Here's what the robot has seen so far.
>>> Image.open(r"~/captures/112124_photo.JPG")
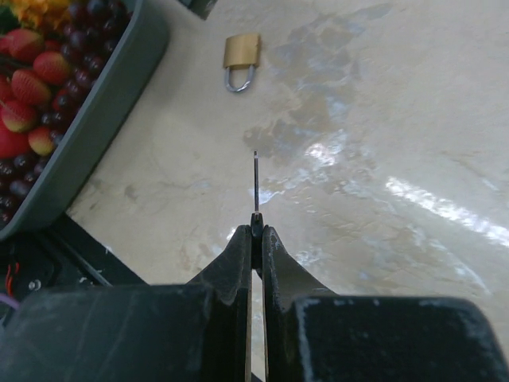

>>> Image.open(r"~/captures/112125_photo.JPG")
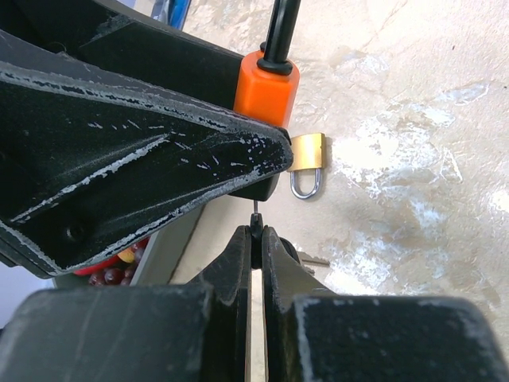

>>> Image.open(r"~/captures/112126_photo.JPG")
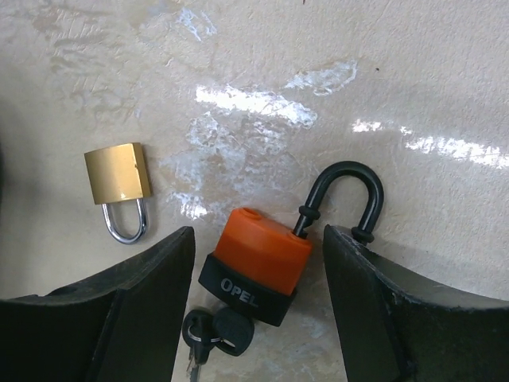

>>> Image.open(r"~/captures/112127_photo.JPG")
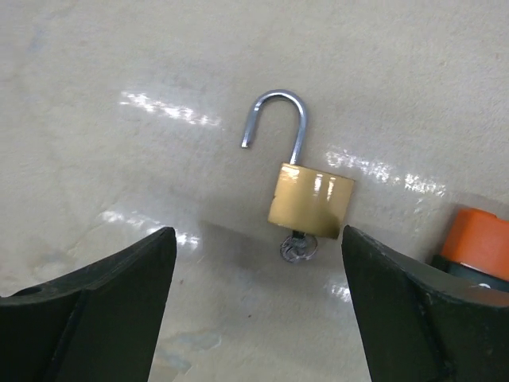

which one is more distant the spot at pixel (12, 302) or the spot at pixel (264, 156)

spot at pixel (264, 156)

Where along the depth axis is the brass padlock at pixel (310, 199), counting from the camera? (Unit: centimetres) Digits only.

15.1

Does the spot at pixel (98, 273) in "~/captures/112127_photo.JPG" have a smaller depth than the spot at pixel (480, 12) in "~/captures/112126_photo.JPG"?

yes

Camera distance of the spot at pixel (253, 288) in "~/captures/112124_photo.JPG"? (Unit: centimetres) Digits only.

28.2

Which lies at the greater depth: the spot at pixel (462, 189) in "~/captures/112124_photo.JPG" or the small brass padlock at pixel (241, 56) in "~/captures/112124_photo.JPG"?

small brass padlock at pixel (241, 56) in "~/captures/112124_photo.JPG"

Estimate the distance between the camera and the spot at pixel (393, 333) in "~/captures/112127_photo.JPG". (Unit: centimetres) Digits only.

9.0

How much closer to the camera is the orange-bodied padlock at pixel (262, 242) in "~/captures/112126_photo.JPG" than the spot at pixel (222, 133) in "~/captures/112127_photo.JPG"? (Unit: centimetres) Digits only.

2.3

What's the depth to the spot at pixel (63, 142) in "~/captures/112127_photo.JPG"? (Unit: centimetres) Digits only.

17.2

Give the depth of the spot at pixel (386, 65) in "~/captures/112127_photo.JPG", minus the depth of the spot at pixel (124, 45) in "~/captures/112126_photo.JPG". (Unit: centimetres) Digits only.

-2.6

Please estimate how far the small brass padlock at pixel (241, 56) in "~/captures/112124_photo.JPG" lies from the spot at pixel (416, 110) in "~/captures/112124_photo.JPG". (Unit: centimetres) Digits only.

16.7

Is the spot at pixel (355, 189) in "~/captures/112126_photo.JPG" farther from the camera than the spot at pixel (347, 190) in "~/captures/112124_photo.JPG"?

no

